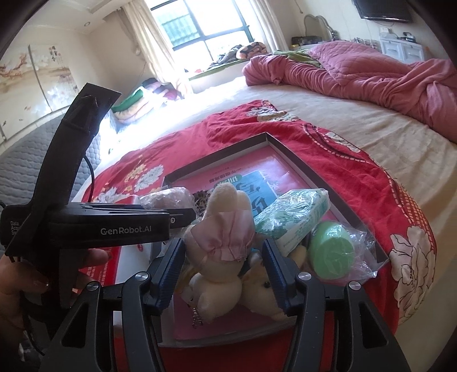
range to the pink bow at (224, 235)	12 centimetres.
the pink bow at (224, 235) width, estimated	4 centimetres.
